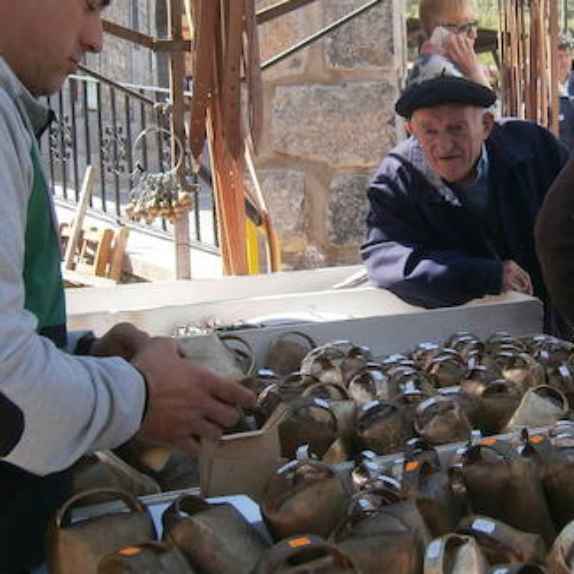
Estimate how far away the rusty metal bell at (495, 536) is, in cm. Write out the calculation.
Opposite edges: (457, 527), (543, 560)
Actual span ≈ 11.7 cm
Span in the image = √((543 − 457)² + (560 − 527)²) = 92 px
Focal length ≈ 1140 px
Distance = focal length × actual span / span in the image = 1140 × 11.7 / 92 = 145.0 cm
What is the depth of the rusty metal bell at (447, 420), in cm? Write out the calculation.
Opposite edges: (413, 420), (471, 421)
Actual span ≈ 10.3 cm
Span in the image = √((471 − 413)² + (421 − 420)²) = 58 px
Distance = focal length × actual span / span in the image = 1140 × 10.3 / 58 = 202.4 cm
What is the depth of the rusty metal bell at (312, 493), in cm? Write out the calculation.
Opposite edges: (262, 502), (353, 502)
Actual span ≈ 12.5 cm
Span in the image = 353 − 262 = 91 px
Distance = focal length × actual span / span in the image = 1140 × 12.5 / 91 = 156.6 cm
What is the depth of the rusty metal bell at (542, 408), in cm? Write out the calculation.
Opposite edges: (506, 424), (570, 415)
Actual span ≈ 12.0 cm
Span in the image = √((570 − 506)² + (424 − 415)²) = 65 px
Distance = focal length × actual span / span in the image = 1140 × 12.0 / 65 = 210.5 cm
